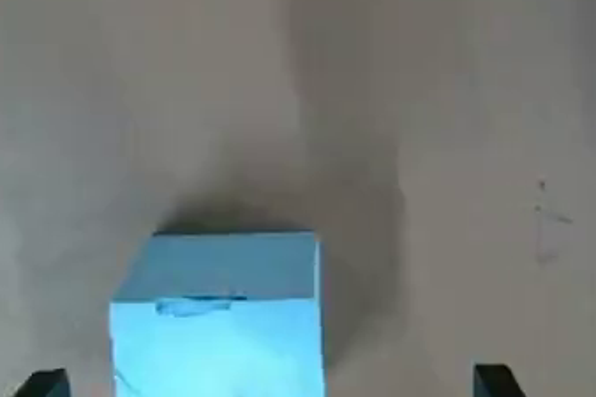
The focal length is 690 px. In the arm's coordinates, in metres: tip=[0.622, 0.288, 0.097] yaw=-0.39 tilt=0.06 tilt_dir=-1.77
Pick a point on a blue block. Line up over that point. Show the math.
Blue block: at (221, 359)
Spot straight below the gripper: (282, 334)
Offset right in the image ≈ -0.016 m
Offset up in the image ≈ -0.006 m
Image right, in the arm's axes = (cos(yaw), sin(yaw)) = (cos(-0.39), sin(-0.39)) = (0.925, -0.380)
Image up, in the arm's axes = (-sin(yaw), cos(yaw)) = (0.380, 0.925)
Move = offset right × image right + offset up × image up = -0.016 × (0.925, -0.380) + (-0.006) × (0.380, 0.925) = (-0.017, 0.001) m
Target = tip + move = (0.622, 0.288) + (-0.017, 0.001) = (0.605, 0.289) m
Length of the move = √((-0.017)² + 0.001²) = 0.017 m
Lined up to begin with (within 0.02 m)? 0.017 < 0.02, so yes
